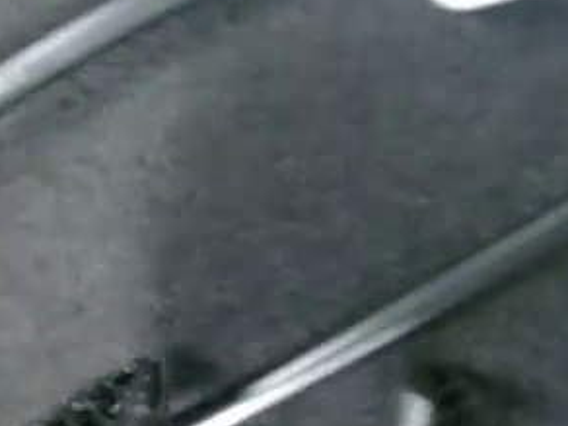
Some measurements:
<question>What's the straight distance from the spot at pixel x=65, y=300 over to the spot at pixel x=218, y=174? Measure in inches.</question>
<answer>1 in</answer>
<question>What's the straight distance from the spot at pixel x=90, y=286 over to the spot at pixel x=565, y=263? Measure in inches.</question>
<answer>2 in</answer>
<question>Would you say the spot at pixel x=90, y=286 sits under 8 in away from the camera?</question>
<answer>yes</answer>
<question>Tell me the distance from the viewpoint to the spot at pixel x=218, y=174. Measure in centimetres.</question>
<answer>10 cm</answer>
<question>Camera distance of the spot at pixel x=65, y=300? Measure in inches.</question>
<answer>4 in</answer>
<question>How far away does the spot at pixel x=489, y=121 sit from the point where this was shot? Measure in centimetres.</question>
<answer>10 cm</answer>
